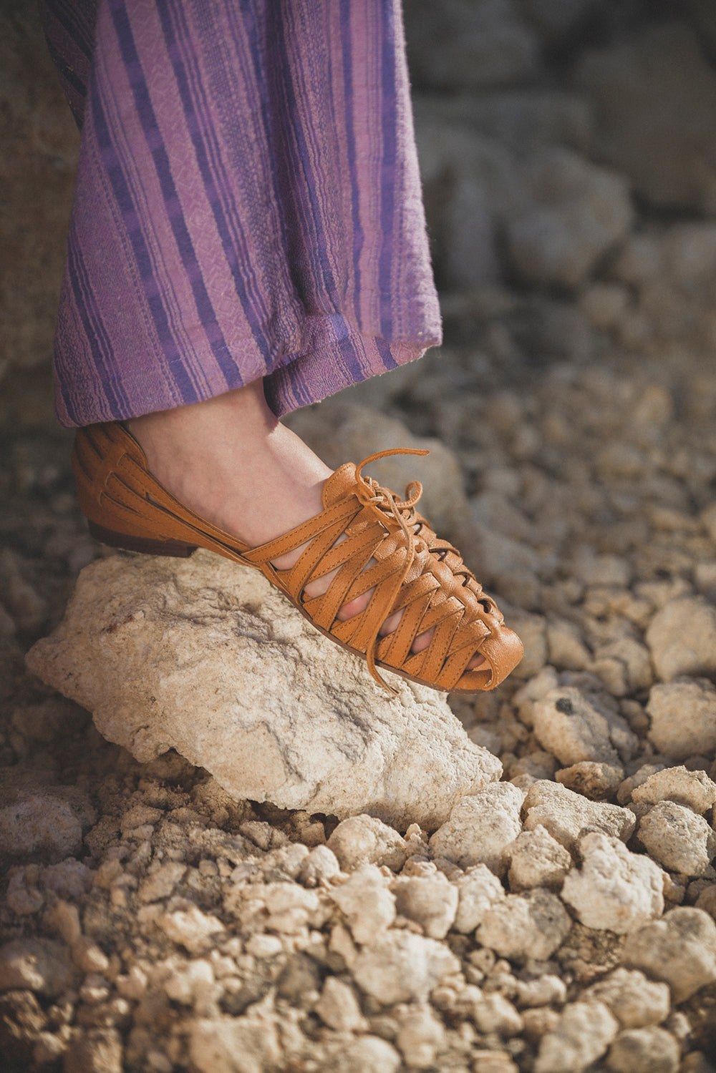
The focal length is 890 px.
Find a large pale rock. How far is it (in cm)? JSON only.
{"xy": [253, 693], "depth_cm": 40.9}
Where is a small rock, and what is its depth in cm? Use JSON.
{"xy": [573, 815], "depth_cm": 40.2}
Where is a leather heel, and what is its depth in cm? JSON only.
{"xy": [141, 543], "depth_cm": 45.9}
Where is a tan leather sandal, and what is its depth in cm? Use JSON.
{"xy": [333, 544], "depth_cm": 42.4}
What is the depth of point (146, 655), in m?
0.427
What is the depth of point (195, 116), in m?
0.375
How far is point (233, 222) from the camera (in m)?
0.387
